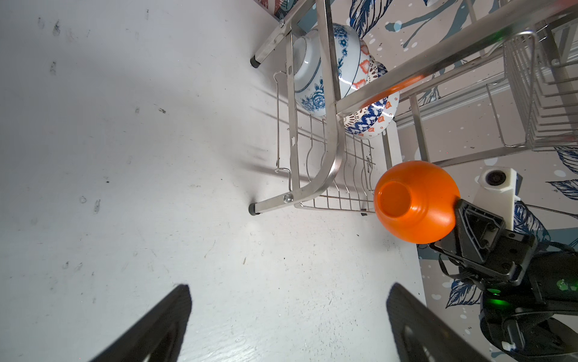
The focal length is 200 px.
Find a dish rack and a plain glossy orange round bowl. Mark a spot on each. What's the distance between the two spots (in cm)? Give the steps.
Dish rack: pixel (488, 33), depth ≈ 11.7 cm
Plain glossy orange round bowl: pixel (416, 198), depth ≈ 25.3 cm
Difference in the image plane ≈ 11.1 cm
Depth difference = 25.3 − 11.7 = 13.6 cm
Total distance = √(difference in the image plane² + depth difference²) = √(11.1² + 13.6²) = 17.6 cm
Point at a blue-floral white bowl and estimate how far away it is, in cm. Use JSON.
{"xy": [352, 58], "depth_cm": 24.3}
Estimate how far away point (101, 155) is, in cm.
18.6
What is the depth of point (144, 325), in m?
0.069
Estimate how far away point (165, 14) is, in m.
0.252
